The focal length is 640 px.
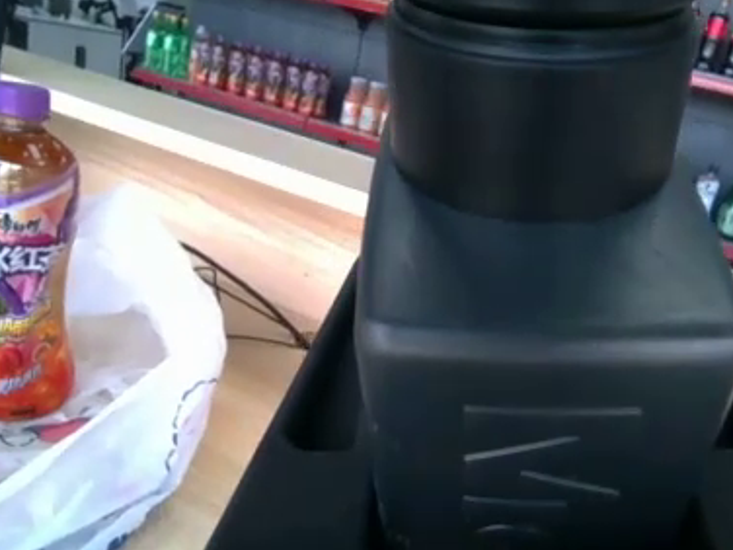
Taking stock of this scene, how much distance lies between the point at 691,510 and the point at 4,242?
434 millimetres

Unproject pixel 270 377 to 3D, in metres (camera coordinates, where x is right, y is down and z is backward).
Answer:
(-0.077, 0.085, -0.540)

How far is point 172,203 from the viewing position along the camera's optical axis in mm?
685

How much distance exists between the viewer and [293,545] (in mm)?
69

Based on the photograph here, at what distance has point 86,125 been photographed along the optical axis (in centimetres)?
71.5

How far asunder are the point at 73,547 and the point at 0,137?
0.240m

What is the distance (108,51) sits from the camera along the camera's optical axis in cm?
316.2

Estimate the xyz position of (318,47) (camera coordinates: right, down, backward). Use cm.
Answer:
(-14.6, -74.0, -213.0)

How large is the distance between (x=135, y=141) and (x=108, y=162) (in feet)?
0.193

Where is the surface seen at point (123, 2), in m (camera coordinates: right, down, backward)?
(-1.117, -1.274, -3.183)

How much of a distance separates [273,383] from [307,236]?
13.7 centimetres

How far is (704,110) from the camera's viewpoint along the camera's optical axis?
66.29 inches

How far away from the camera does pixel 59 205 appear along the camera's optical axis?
42.9cm

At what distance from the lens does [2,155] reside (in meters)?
0.409

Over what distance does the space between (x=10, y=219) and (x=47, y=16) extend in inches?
127.03

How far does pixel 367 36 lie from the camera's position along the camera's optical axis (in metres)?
2.052

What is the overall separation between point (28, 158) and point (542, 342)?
0.421 meters

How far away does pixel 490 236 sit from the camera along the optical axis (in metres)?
0.067
